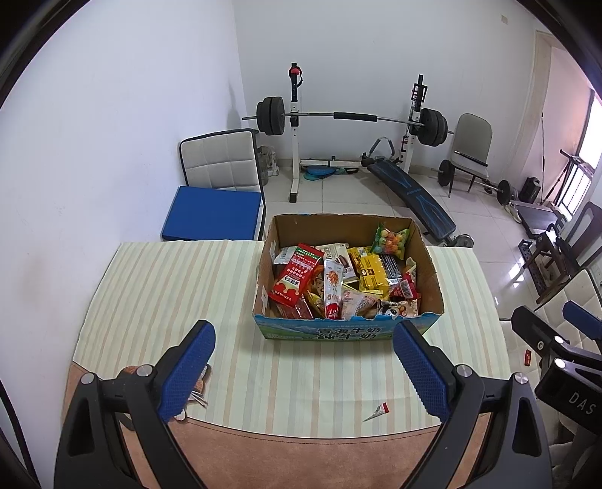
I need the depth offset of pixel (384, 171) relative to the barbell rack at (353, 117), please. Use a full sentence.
With the barbell rack at (353, 117) set to zero depth, pixel (384, 171) sits at 27.8 centimetres.
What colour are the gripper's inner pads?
Blue
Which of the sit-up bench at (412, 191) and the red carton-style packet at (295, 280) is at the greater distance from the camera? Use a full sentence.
Between the red carton-style packet at (295, 280) and the sit-up bench at (412, 191), the one that lies farther from the camera is the sit-up bench.
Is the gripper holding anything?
No, the grippers are open and holding nothing.
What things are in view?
Box of snacks, striped tablecloth, table, barbells, rack, bench, chairs, keys
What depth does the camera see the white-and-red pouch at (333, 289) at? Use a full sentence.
The white-and-red pouch at (333, 289) has a depth from the camera of 44.6 centimetres.
